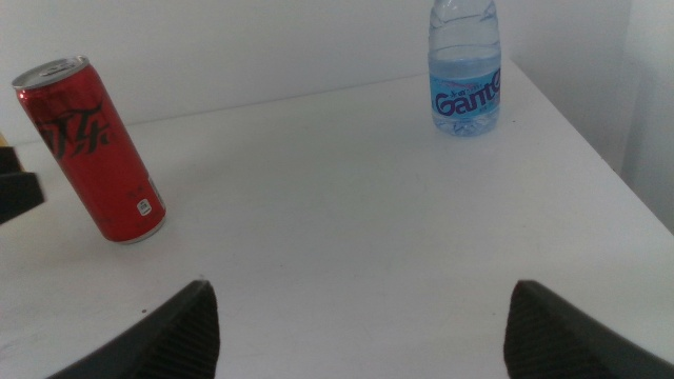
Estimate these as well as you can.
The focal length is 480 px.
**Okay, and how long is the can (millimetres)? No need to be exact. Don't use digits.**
One hundred fifty-four millimetres.

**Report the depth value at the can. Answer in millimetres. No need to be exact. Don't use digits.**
Three hundred sixty-six millimetres.

